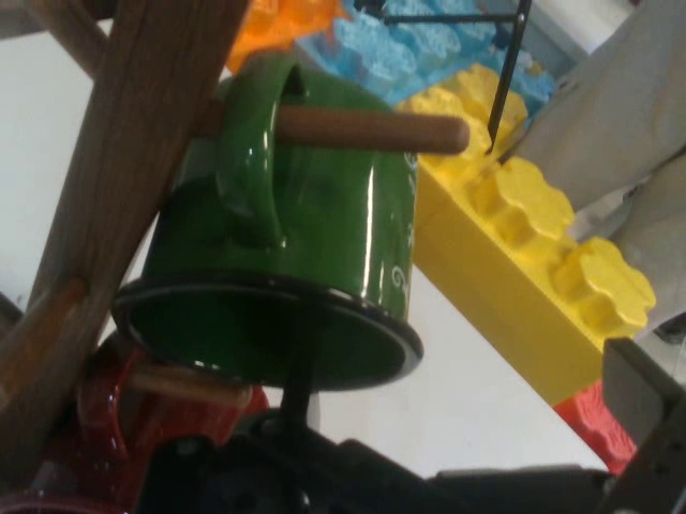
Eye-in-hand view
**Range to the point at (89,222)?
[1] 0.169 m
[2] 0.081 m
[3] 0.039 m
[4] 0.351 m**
[1]

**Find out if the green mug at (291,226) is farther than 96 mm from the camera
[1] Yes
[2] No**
[1]

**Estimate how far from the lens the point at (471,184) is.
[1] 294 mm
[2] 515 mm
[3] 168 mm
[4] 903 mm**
[4]

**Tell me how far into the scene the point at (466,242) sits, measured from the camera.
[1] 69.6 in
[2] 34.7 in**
[2]

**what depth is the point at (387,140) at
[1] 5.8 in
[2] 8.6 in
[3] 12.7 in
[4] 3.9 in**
[1]

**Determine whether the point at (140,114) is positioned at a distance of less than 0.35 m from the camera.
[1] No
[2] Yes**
[2]

